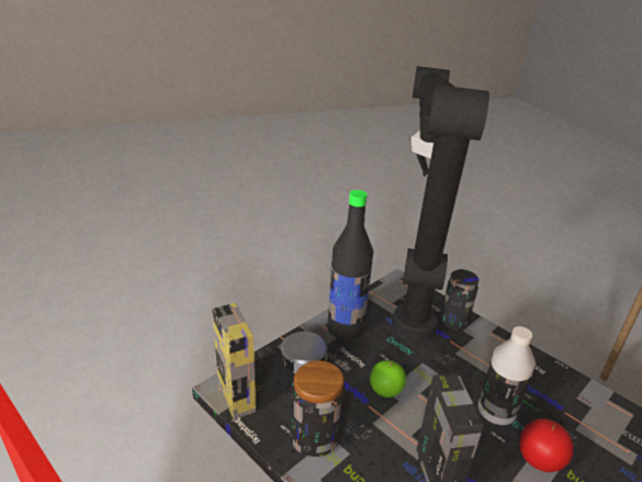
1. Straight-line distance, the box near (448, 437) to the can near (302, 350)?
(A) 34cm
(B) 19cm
A
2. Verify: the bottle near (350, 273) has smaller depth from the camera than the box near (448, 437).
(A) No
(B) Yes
A
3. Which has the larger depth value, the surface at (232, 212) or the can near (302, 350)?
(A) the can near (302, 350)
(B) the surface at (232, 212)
B
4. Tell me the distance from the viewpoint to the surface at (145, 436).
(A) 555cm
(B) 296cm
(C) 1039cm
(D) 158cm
D
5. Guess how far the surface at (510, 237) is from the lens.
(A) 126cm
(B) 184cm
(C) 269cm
C
